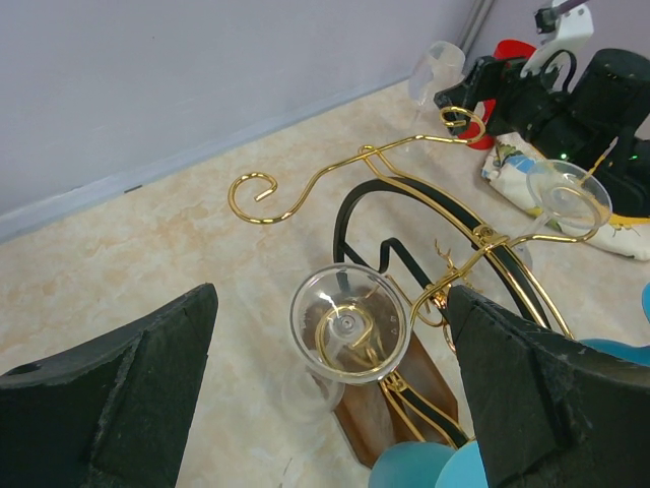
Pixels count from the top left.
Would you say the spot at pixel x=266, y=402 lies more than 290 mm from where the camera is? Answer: yes
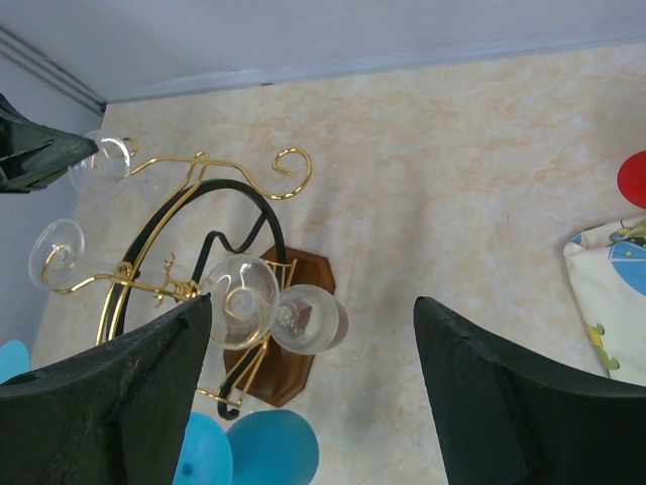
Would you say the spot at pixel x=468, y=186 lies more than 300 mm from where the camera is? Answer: yes
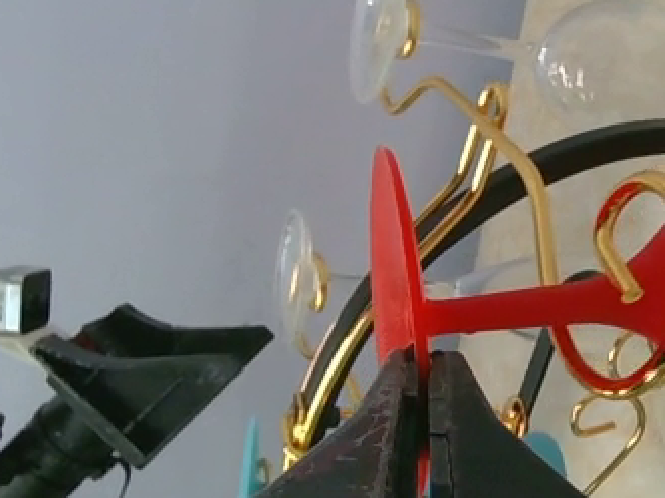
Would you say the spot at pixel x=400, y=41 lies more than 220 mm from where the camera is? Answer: yes
